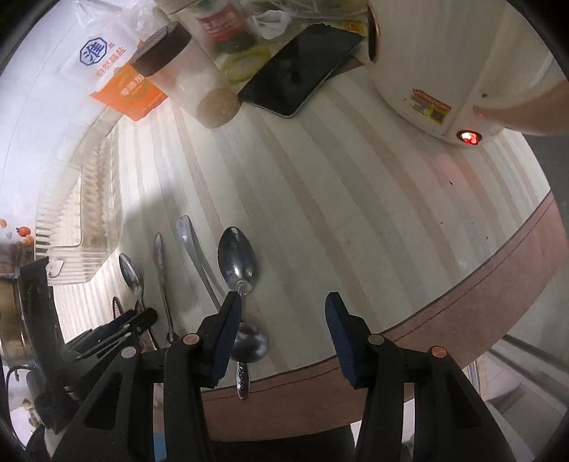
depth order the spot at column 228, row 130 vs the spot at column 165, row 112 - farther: the spot at column 165, row 112
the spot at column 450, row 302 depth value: 0.107 m
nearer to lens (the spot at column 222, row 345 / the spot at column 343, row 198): the spot at column 222, row 345
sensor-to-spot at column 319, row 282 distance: 0.133 m
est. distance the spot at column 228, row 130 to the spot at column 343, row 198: 0.115 m
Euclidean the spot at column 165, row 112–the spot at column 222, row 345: 0.266 m
